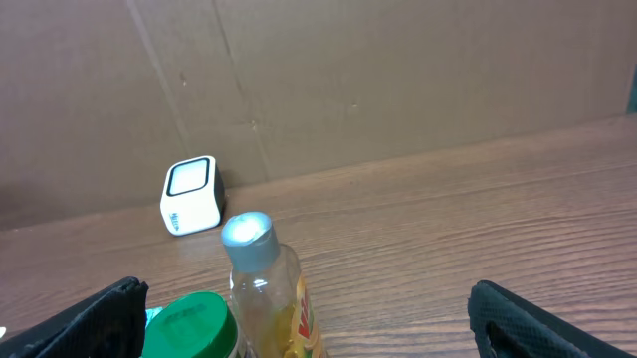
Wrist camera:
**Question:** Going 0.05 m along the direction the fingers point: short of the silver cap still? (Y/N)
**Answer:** Y

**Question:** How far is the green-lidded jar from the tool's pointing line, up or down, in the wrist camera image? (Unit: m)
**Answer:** Should be 0.127 m down.

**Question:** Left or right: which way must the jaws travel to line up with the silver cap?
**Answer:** That's left.

